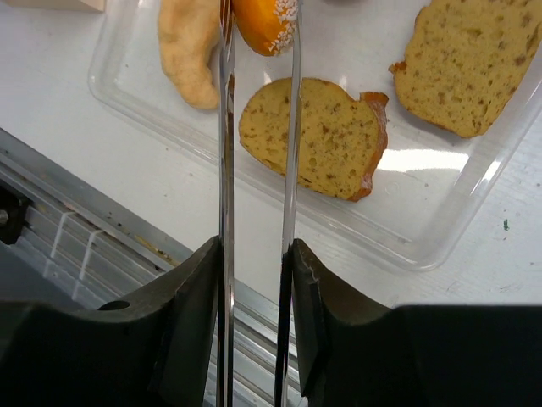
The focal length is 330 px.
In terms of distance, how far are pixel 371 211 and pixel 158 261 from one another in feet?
0.754

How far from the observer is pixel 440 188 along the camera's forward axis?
0.255 m

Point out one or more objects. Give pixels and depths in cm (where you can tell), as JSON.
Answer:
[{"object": "pale crescent", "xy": [190, 47], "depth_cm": 28.0}, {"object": "brown toast slice", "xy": [318, 136], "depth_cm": 25.8}, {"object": "clear flat plastic tray", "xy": [423, 246]}, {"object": "glossy orange oval roll", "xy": [267, 21], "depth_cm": 15.9}]

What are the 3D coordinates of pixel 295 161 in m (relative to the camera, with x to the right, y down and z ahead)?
(0.019, -0.037, 0.262)

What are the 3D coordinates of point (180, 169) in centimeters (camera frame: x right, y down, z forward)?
(-9.1, -4.0, 33.5)

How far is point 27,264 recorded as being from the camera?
42.7cm

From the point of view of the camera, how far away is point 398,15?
255mm

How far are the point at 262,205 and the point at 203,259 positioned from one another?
0.644ft

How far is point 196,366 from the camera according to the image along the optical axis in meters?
0.084

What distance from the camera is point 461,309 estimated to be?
0.033m

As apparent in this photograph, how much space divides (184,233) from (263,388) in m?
0.174

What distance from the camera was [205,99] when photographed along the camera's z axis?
0.971ft

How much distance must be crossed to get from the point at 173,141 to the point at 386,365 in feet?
1.096

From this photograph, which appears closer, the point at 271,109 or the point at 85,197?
the point at 271,109

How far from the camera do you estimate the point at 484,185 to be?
24.4 centimetres

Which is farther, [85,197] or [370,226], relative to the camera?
[85,197]

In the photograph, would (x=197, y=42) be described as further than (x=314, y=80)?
Yes

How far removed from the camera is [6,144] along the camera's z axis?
0.431 meters
